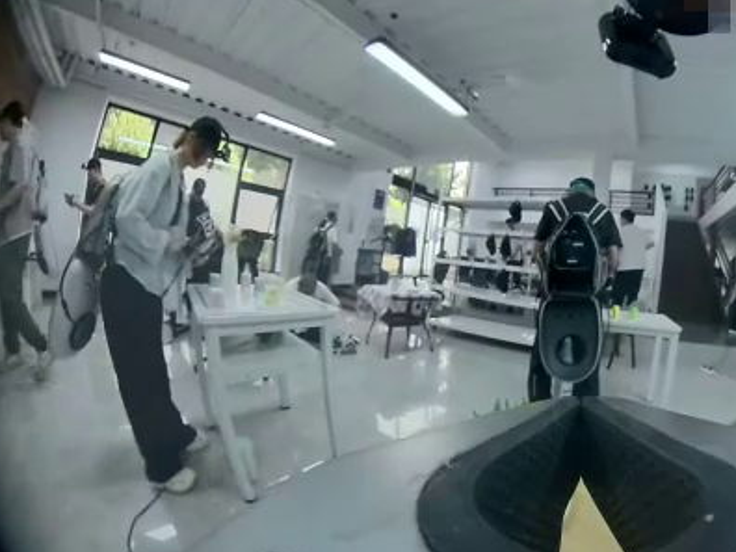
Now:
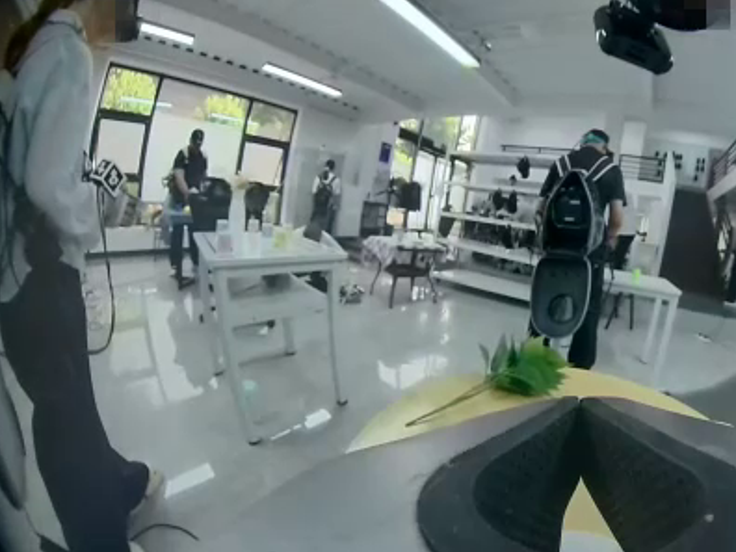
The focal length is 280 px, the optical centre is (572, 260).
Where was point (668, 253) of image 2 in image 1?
[665, 285]
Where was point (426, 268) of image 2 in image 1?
[422, 315]
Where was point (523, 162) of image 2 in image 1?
[515, 206]
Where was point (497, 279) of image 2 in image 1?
[494, 324]
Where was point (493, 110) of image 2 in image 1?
[484, 156]
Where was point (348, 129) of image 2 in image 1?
[342, 177]
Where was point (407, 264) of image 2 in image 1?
[403, 313]
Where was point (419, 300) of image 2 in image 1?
[416, 348]
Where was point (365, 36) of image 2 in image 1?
[356, 86]
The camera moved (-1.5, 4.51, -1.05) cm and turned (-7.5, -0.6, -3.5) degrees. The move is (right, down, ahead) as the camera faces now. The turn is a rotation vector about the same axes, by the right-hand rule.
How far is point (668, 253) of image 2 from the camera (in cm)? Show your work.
In image 1: (665, 285)
Lens distortion: small
With the camera's turn undone = (665, 285) rotated by (7.5, 0.6, 3.5) degrees = (667, 254)
Parallax in x = 667 - 668 = -1 px, too small to triangulate
Estimated depth ≈ 527.9 cm
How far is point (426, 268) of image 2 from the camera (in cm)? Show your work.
In image 1: (422, 315)
Lens distortion: too large to triangulate
Estimated depth ≈ 319.5 cm
